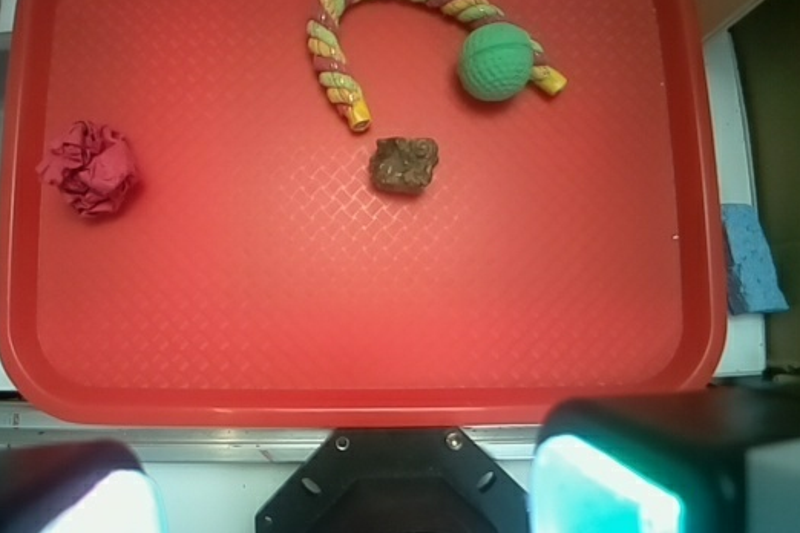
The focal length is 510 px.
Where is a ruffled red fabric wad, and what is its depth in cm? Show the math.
Location: (91, 169)
Opposite edges: (60, 138), (127, 198)
Size in the image = √((127 - 60)² + (198 - 138)²) = 90 px
Real size ≈ 4.6 cm
Distance from the camera = focal length × real size / size in the image = 510 × 4.6 / 90 = 26.1 cm
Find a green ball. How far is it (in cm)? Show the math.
Location: (492, 60)
Opposite edges: (496, 23), (496, 101)
Size in the image = 101 - 23 = 78 px
Real size ≈ 4.1 cm
Distance from the camera = focal length × real size / size in the image = 510 × 4.1 / 78 = 26.8 cm
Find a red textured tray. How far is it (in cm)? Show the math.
Location: (347, 320)
Opposite edges: (2, 173), (714, 173)
Size in the image = 714 - 2 = 712 px
Real size ≈ 41.3 cm
Distance from the camera = focal length × real size / size in the image = 510 × 41.3 / 712 = 29.6 cm
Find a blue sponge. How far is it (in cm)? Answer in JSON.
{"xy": [753, 258], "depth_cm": 28.6}
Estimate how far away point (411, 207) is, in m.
0.295
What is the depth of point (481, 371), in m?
0.291
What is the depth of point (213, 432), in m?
0.287
